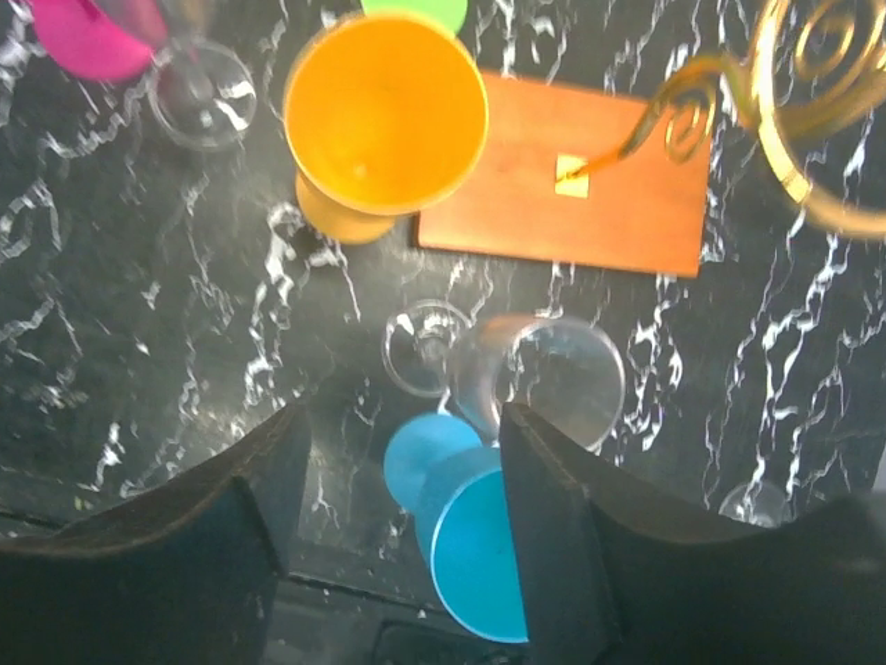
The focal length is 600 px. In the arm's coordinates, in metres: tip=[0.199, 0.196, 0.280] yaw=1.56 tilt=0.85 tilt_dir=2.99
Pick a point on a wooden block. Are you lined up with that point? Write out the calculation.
Wooden block: at (629, 229)
Going straight down, the gripper lands at: (342, 353)
Offset right in the picture ≈ 0.205 m
Offset up in the picture ≈ 0.086 m
Picture right, in the arm's axes = (cos(yaw), sin(yaw)) = (cos(1.56), sin(1.56)) = (0.011, 1.000)
Picture up, in the arm's axes = (-sin(yaw), cos(yaw)) = (-1.000, 0.011)
Move = offset right × picture right + offset up × picture up = 0.205 × (0.011, 1.000) + 0.086 × (-1.000, 0.011) = (-0.084, 0.206) m
Goal = tip + move = (0.199, 0.196) + (-0.084, 0.206) = (0.115, 0.402) m
Distance to move = √((-0.084)² + 0.206²) = 0.222 m
Lined up (within 0.02 m)? 0.222 ≥ 0.02, so no
